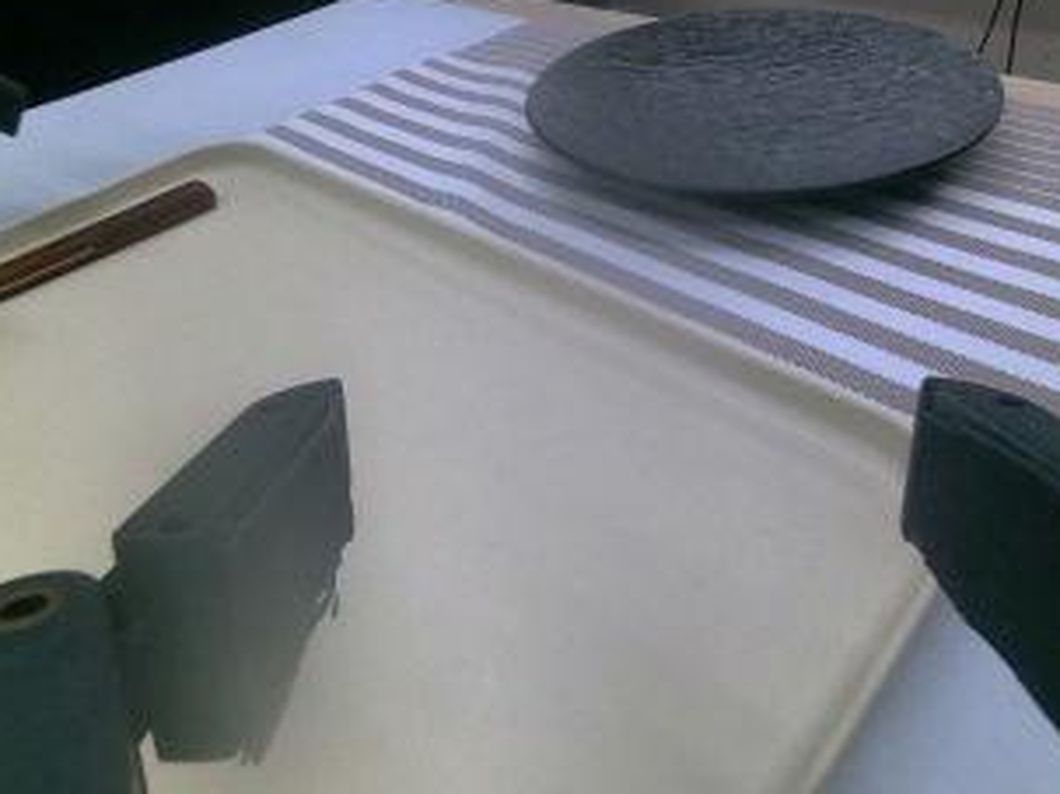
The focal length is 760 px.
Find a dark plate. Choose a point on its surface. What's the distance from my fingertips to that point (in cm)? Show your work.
Where the fingertips would meet: pixel (618, 417), depth ~ 11.2 cm
Dark plate: pixel (743, 103), depth ~ 36.6 cm
Ahead = object depth - fingertip depth = 36.6 - 11.2 = 25.4 cm
Right of the fingertips ~ 8.0 cm
Down from the fingertips ~ -13.7 cm
Total distance = sqrt(ahead**2 + right**2 + down**2) = sqrt(25.4**2 + 8.0**2 + (-13.7)**2) = 29.9 cm
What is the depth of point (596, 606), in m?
0.17
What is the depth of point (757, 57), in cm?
39.9
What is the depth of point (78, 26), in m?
0.73
